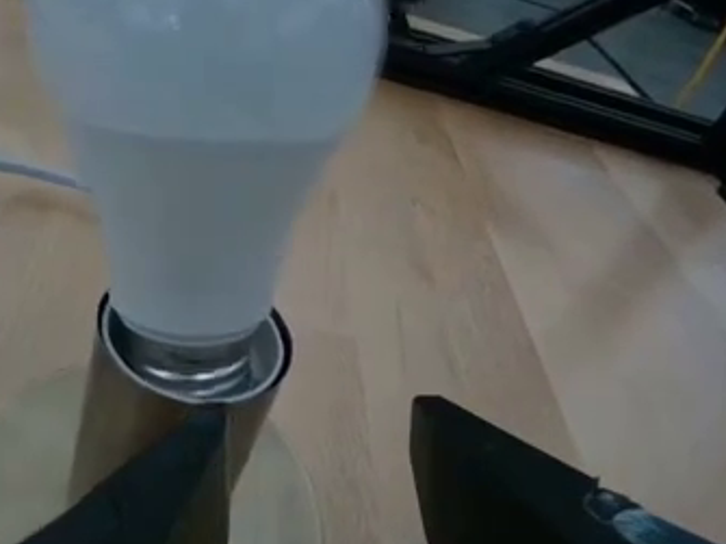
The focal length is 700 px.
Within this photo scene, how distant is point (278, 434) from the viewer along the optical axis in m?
0.226

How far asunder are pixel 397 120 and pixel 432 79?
7.6cm

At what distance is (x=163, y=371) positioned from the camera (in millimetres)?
127

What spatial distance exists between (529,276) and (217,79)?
0.298m

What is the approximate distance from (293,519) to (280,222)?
11.9 centimetres

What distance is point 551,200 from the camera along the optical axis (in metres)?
0.456

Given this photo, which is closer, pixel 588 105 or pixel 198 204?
pixel 198 204

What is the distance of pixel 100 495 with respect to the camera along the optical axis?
0.068m

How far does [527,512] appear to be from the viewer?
0.233ft

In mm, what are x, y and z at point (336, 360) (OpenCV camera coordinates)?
(-11, 34, 269)

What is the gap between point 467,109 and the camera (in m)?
0.530

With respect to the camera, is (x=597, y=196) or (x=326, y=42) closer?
(x=326, y=42)

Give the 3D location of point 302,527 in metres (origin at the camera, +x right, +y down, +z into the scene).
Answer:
(-0.018, 0.075, 0.203)

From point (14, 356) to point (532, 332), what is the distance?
8.78 inches

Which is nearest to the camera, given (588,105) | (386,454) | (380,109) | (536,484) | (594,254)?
(536,484)

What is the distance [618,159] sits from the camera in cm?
55.9

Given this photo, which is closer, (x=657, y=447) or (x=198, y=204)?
(x=198, y=204)

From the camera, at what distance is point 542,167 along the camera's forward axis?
0.492m

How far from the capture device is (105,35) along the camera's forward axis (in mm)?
91

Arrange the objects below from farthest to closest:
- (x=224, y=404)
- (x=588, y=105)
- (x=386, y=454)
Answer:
(x=588, y=105)
(x=386, y=454)
(x=224, y=404)

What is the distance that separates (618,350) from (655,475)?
0.250ft

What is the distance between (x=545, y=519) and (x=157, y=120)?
0.225ft

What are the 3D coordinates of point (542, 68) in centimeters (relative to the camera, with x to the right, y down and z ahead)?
(14.3, -16.5, 60.7)
